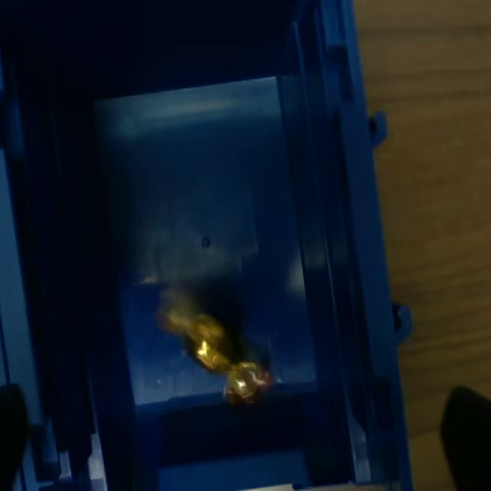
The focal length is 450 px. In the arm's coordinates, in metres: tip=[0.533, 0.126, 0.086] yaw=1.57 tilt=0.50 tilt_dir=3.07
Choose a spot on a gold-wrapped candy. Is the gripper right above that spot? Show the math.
Gold-wrapped candy: at (218, 349)
Going straight down, the gripper lands at: (232, 319)
Gap right in the image ≈ -0.005 m
Gap up in the image ≈ -0.010 m
Image right, in the arm's axes = (cos(yaw), sin(yaw)) = (cos(1.57), sin(1.57)) = (0.001, 1.000)
Image up, in the arm's axes = (-sin(yaw), cos(yaw)) = (-1.000, 0.001)
Move = gap right × image right + gap up × image up = -0.005 × (0.001, 1.000) + (-0.010) × (-1.000, 0.001) = (0.010, -0.005) m
Target = tip + move = (0.533, 0.126) + (0.010, -0.005) = (0.543, 0.121) m
Length of the move = √(0.010² + (-0.005)²) = 0.011 m
Lined up (within 0.02 m)? 0.011 < 0.02, so yes
